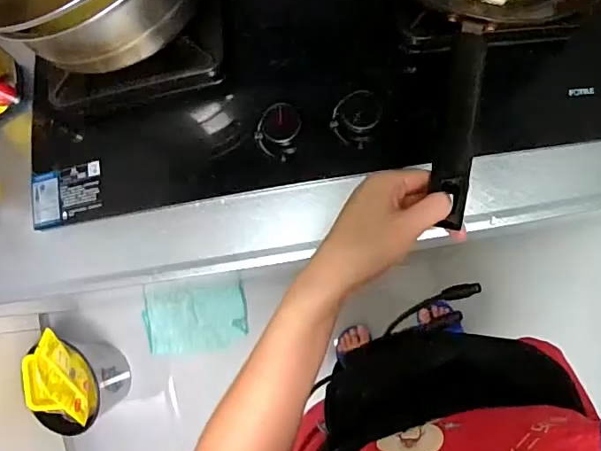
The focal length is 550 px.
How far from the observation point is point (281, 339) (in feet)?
1.223

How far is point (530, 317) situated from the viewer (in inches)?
57.07

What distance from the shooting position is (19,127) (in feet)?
2.249

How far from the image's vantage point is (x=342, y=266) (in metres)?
0.370

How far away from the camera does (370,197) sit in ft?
1.299

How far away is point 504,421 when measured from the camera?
342 mm

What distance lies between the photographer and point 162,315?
4.794 ft

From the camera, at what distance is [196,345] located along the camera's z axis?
1.404m

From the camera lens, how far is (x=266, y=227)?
2.092 feet
